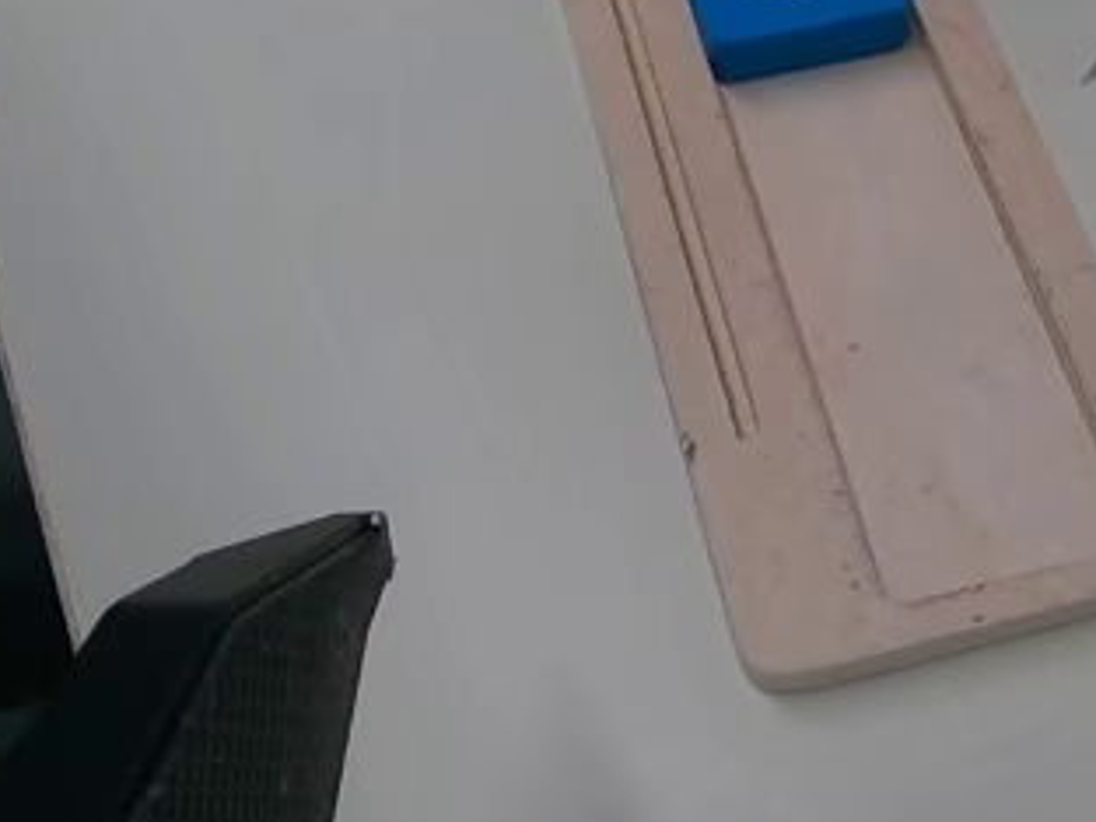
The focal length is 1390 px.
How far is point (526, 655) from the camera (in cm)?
16.8
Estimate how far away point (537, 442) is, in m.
0.182
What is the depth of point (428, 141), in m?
0.205
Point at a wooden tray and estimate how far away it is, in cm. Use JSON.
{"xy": [940, 463], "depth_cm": 17.5}
